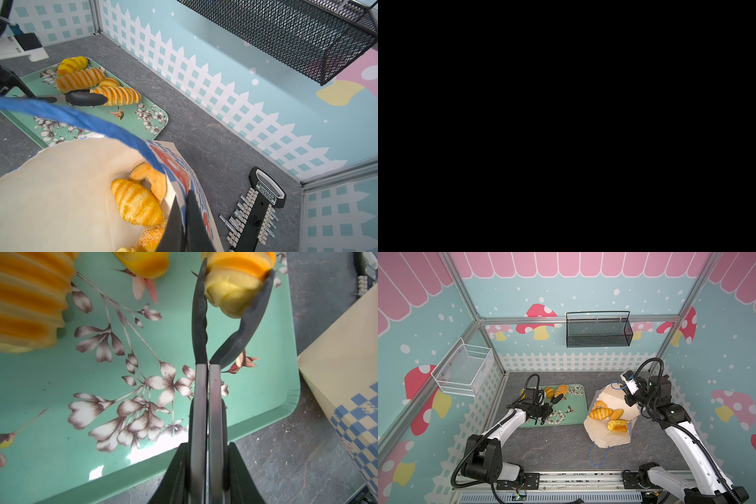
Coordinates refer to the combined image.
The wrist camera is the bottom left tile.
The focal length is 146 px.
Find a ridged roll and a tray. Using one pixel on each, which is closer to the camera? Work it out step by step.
Ridged roll: pixel (239, 272), depth ≈ 10.0 cm
Tray: pixel (255, 401), depth ≈ 23.9 cm
Compare the depths: 10.0 < 23.9
Answer: ridged roll
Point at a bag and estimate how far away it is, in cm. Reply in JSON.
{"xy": [357, 344], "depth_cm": 21.3}
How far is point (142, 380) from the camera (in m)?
0.17
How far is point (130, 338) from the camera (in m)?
0.16
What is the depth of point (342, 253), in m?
0.39
